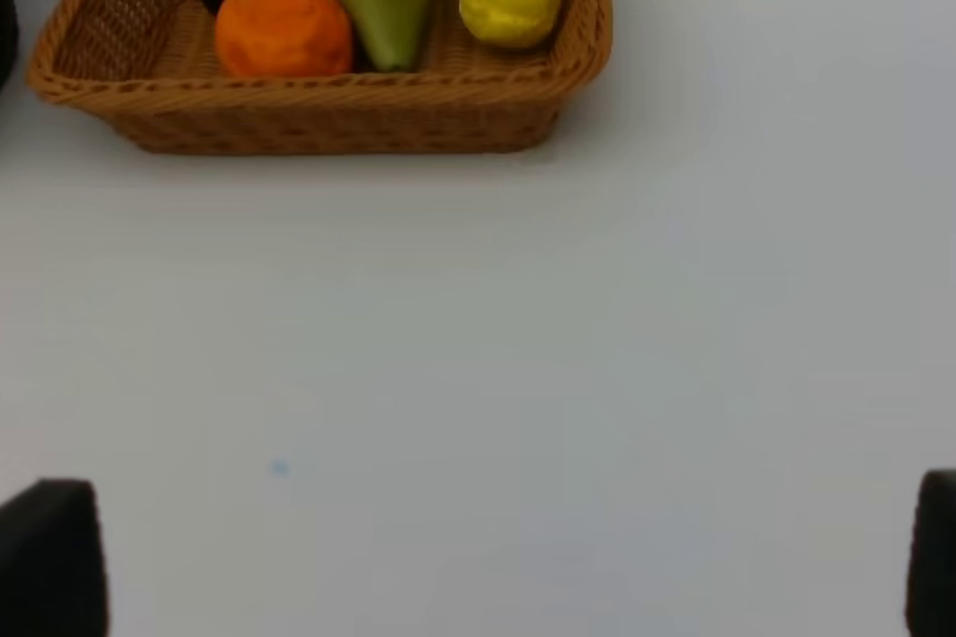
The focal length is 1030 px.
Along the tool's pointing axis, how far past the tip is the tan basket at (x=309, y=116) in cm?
Around 41.0 cm
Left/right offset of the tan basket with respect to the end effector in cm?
Left: 8.8 cm
